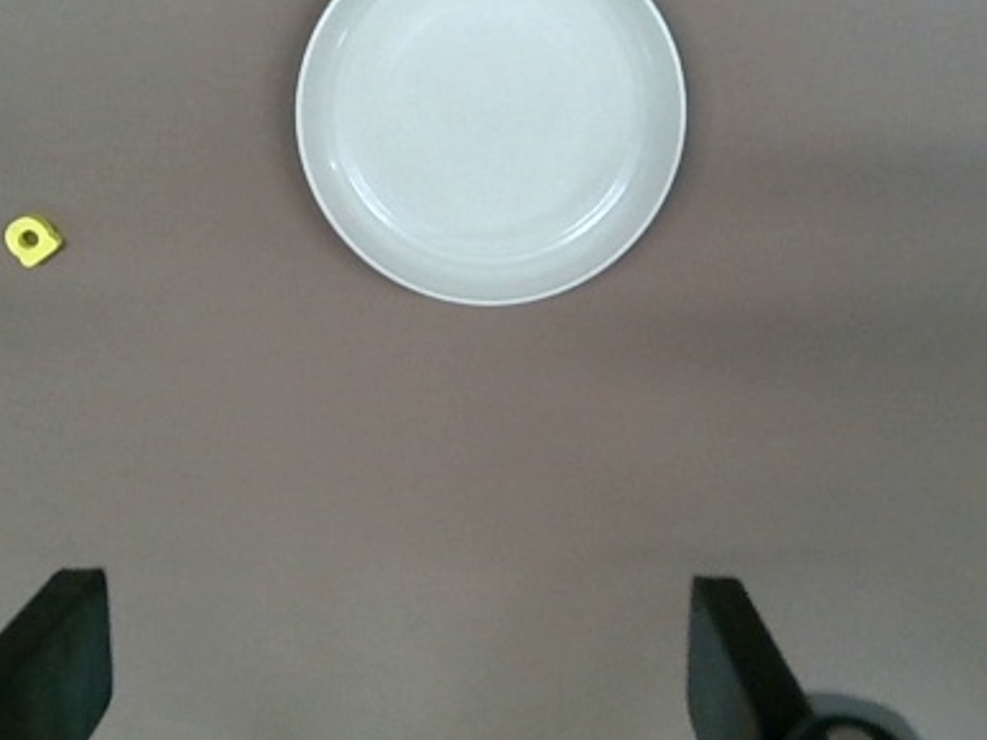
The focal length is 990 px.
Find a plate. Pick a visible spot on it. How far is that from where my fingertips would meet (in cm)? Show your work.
Where the fingertips would meet: pixel (408, 598), depth ≈ 16.4 cm
Plate: pixel (493, 100), depth ≈ 51.8 cm
Forward = object depth − fingertip depth = 51.8 − 16.4 = 35.4 cm
Right of the fingertips ≈ 2.1 cm
Down from the fingertips ≈ -13.2 cm
Straight-line distance = √(forward² + right² + down²) = √(35.4² + 2.1² + (-13.2)²) = 37.8 cm
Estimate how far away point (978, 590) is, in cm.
60.9
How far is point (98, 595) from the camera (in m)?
0.148
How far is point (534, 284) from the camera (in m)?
0.536
